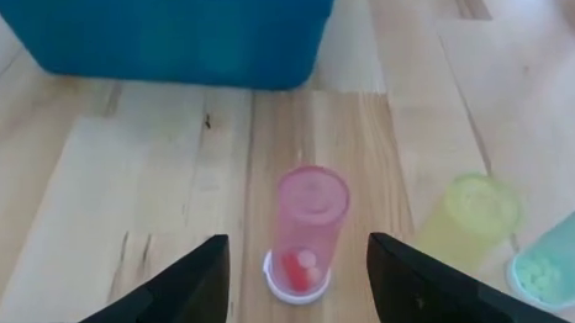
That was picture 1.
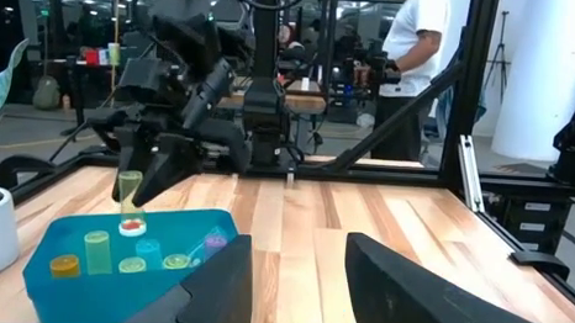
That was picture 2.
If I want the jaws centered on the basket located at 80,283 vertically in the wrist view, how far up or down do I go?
136 millimetres down
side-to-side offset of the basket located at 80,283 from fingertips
165 millimetres left
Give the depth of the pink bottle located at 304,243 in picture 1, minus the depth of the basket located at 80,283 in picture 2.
-199 millimetres
